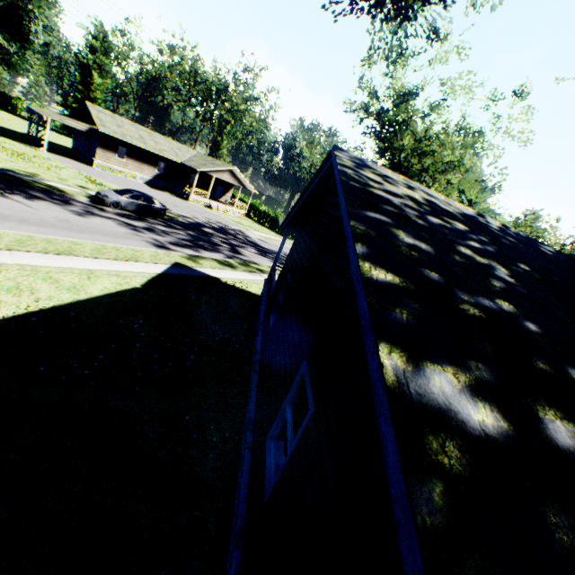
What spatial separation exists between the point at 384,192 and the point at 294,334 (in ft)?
9.76

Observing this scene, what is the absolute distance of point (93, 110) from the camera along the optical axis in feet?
113

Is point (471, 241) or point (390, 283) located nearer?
point (390, 283)

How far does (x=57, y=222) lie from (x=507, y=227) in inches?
739

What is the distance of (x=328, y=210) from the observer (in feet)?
21.8

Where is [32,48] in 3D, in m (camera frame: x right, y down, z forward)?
(-41.64, -39.00, 47.00)

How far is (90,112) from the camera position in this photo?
3556 cm

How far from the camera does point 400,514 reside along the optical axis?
87 centimetres

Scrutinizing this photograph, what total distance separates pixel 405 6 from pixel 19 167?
2916 cm

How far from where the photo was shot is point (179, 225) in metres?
24.6

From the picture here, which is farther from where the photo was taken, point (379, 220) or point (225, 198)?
point (225, 198)

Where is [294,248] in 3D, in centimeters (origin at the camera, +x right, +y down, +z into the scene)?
(23, -134, 989)

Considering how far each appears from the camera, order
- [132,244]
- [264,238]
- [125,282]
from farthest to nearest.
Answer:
[264,238] > [132,244] > [125,282]

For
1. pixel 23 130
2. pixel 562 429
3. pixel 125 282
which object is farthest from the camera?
pixel 23 130

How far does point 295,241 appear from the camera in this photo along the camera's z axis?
10352 mm

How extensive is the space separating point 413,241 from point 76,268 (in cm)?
1258

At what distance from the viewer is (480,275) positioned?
275 centimetres

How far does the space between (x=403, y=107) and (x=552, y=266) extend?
69.9ft

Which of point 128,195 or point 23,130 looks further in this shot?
point 23,130

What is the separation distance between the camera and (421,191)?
512cm

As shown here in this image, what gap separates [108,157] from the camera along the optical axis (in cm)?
3481

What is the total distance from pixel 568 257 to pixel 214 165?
41348mm

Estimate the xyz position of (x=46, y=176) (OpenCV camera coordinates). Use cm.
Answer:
(-1873, -862, 2233)
